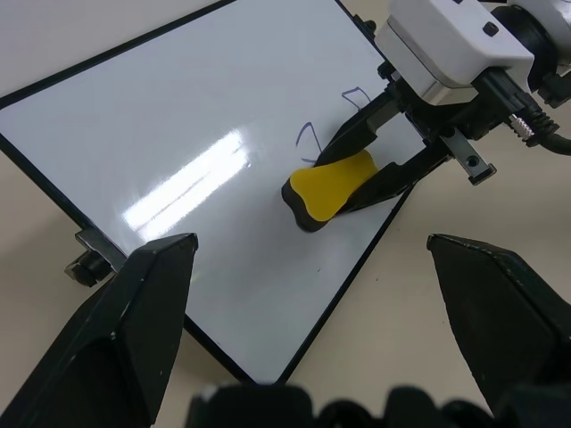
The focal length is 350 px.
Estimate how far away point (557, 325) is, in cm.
6.0
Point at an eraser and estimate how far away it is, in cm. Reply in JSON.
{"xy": [332, 187], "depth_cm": 21.8}
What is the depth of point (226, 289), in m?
0.192
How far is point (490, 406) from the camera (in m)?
0.074
